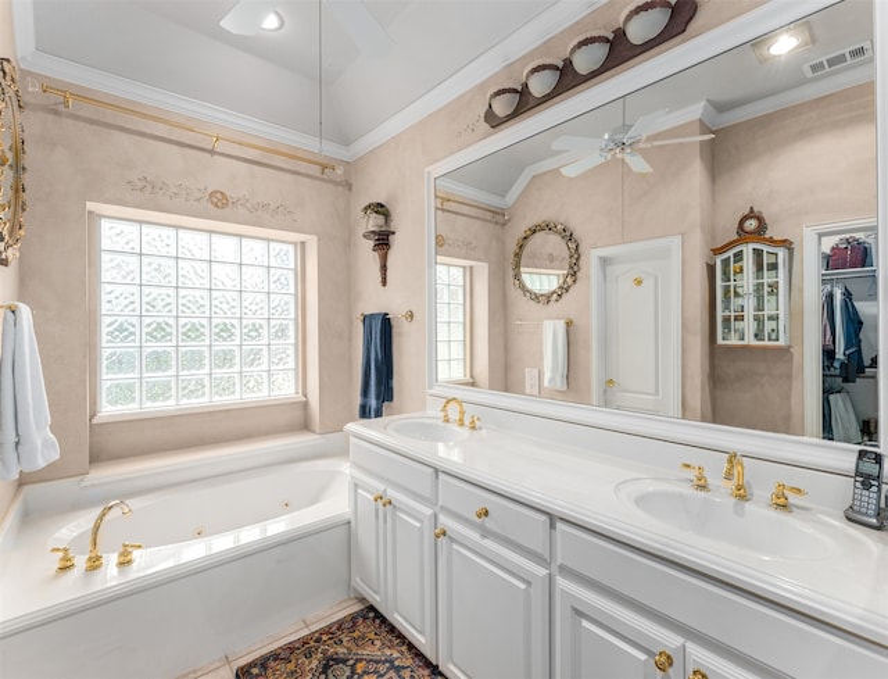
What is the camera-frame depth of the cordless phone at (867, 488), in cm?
104.2
